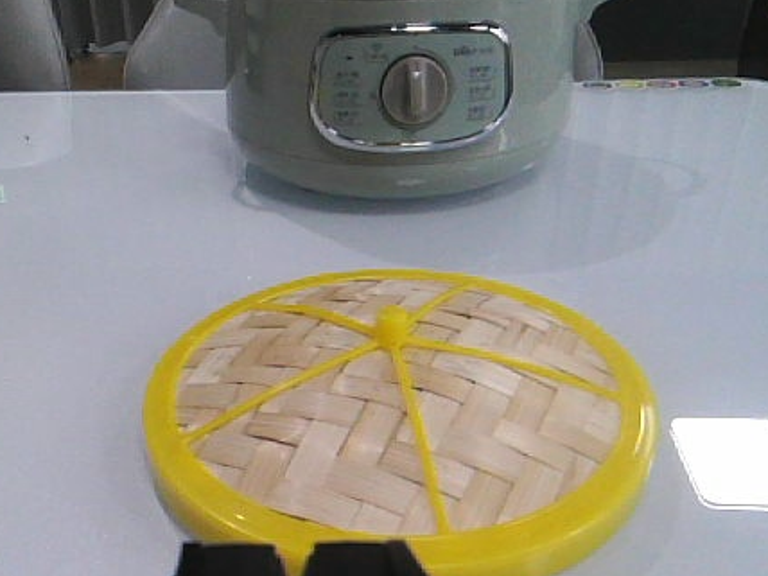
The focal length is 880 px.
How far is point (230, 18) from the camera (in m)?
0.590
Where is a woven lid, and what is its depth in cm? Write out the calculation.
Position in the image: (399, 427)
Opposite edges: (148, 390), (648, 466)
Size in pixels = √((648 - 148)² + (466 - 390)²) = 506 px
True size ≈ 20.9 cm
Distance = focal length · true size / size in pixels = 880 · 20.9 / 506 = 36.3 cm
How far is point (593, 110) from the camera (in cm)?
76.3
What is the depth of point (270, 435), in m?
0.350
